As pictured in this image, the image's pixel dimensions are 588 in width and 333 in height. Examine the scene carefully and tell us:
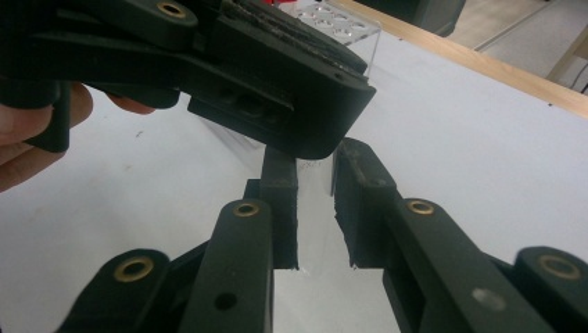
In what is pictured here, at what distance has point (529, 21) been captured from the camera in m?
2.219

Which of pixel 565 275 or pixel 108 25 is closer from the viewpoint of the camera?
pixel 565 275

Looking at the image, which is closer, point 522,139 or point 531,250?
point 531,250

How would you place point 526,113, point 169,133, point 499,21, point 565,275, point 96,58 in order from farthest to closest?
point 499,21 > point 526,113 > point 169,133 > point 96,58 > point 565,275

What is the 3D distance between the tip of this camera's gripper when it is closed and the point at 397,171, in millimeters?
173

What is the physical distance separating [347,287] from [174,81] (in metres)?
0.166

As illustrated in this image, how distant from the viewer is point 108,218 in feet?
0.723

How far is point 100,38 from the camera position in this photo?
7.9cm

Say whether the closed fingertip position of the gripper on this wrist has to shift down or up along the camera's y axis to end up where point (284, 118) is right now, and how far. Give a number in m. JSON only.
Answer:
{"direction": "up", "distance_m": 0.022}

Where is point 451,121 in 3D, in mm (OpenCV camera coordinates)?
(165, -47, 313)

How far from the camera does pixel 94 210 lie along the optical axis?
0.224m

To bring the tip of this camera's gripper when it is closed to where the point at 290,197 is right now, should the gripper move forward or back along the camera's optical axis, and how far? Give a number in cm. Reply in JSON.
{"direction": "back", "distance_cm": 3.4}

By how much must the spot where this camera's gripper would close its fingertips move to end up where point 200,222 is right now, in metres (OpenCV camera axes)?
(-0.078, 0.035, 0.110)

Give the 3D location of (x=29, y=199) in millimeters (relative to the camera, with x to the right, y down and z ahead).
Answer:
(-201, 25, 227)

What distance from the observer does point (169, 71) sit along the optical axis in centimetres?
8.7

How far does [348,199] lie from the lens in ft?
0.283

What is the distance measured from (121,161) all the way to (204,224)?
10.0 centimetres

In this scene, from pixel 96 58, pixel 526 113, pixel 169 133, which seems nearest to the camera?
pixel 96 58

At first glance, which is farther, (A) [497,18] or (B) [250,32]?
(A) [497,18]

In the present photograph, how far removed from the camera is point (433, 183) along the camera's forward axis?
257 millimetres

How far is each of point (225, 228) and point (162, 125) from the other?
25.2 centimetres

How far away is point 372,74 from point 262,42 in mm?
306

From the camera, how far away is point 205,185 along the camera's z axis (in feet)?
0.801

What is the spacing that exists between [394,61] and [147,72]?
36.4 cm

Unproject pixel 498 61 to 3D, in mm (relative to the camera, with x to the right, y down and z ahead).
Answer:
(301, -154, 439)

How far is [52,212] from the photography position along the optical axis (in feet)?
0.725

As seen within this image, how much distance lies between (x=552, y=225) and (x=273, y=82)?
0.264 metres
